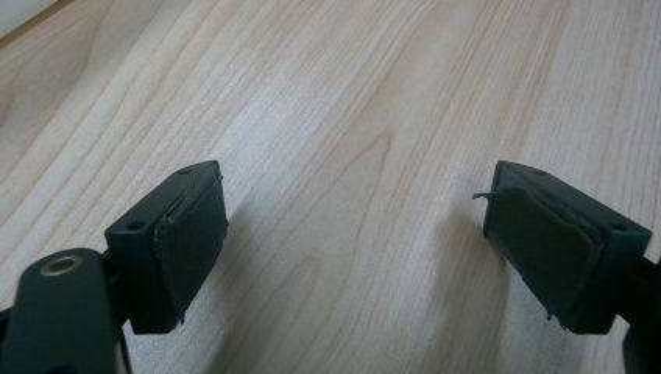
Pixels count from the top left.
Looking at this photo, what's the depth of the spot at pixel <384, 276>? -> 9.7 centimetres.
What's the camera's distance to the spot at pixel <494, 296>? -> 9.5 centimetres or so.
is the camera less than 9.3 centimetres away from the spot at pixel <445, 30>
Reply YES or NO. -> NO
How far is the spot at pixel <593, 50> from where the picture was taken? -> 13.3 centimetres from the camera.
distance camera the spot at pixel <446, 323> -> The camera is 9.2 centimetres from the spot at pixel <446, 323>.
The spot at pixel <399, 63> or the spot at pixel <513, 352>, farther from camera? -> The spot at pixel <399, 63>, by depth.
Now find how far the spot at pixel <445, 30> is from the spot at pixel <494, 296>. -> Estimated: 10.4 centimetres.
